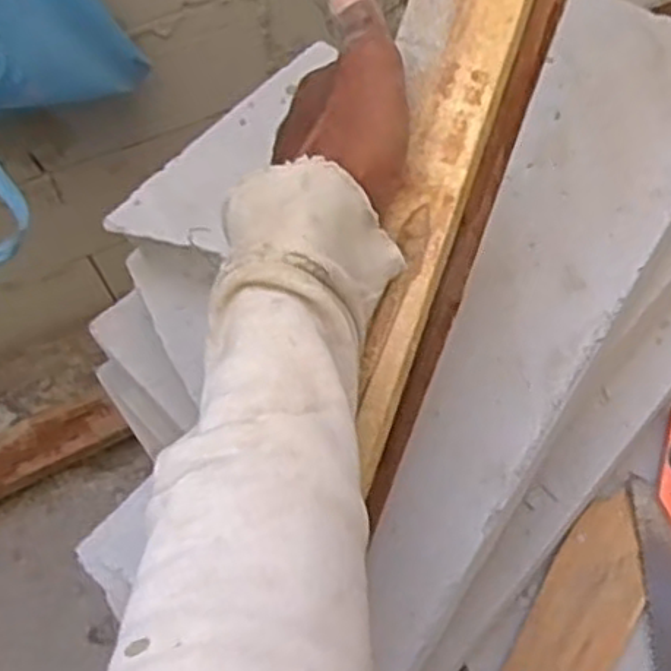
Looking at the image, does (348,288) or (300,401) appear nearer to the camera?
(300,401)

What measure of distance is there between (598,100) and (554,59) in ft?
0.167

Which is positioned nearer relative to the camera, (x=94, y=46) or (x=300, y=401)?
(x=300, y=401)

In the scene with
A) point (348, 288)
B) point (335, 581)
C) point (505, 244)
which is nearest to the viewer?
point (335, 581)

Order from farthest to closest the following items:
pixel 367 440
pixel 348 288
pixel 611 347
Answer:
pixel 611 347, pixel 367 440, pixel 348 288

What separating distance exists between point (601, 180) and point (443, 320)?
24.9 cm

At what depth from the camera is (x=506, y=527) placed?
64.3cm

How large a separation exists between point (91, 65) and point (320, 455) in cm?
89.2

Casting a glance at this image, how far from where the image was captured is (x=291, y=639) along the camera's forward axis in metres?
0.264

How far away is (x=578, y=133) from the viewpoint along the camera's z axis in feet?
2.129

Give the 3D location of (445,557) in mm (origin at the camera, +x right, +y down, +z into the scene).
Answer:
(66, 133, 498)

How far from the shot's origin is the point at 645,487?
0.708 m

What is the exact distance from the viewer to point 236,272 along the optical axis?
33.9cm

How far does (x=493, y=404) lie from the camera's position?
0.546 m

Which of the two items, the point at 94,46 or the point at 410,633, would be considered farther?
the point at 94,46

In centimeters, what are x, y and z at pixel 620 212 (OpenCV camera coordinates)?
(20.8, -9.0, 60.6)

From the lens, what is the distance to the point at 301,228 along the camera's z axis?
0.345 metres

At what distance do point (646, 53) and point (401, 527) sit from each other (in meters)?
0.441

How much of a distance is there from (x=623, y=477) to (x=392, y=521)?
0.306 m

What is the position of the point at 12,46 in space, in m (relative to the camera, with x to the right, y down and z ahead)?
(-0.317, -0.286, 0.904)

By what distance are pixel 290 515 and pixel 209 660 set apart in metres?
0.052

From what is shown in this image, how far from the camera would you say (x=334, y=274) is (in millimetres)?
346

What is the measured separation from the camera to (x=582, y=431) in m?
0.679
